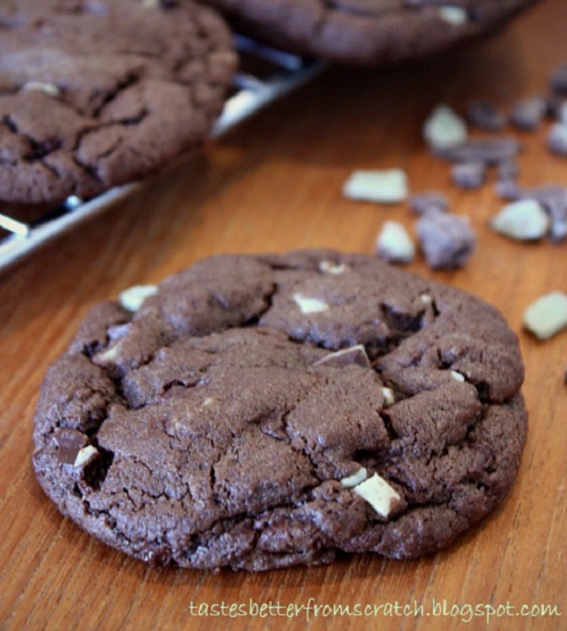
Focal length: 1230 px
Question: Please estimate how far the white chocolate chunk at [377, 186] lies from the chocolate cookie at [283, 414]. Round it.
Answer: 8 centimetres

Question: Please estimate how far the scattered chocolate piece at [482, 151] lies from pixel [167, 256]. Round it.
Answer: 7 centimetres

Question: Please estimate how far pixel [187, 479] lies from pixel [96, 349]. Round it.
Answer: 3 centimetres

